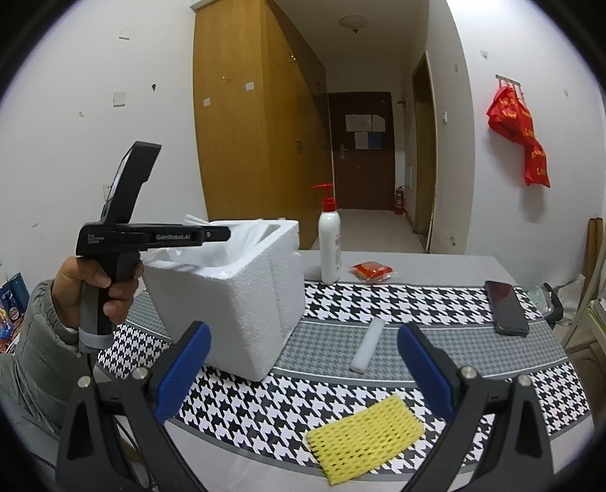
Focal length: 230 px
> Please estimate how far the white foam stick at <367, 344> lies from the pump bottle at <329, 242>. No need to be exact.
206 mm.
> Please report the distance between the lens and the red packet at <373, 271>. No need to be exact.
462 mm.
> By what amount is the pump bottle at <329, 242> deeper than the white foam box at <242, 298>? No need to be exact.
220 mm.
> Which is the far one, the table at <416, 298> or point <430, 110>?
Point <430, 110>.
> how much farther is point <311, 125> compared to the white foam stick at <367, 344>
No need to be exact.
2031 mm.
> In this picture, how far from the camera is point <329, 288>? No need to be exact.
460 mm.
> dist the table at <416, 298> to the red packet at <373, 271>? No need to be exact.
108 mm.
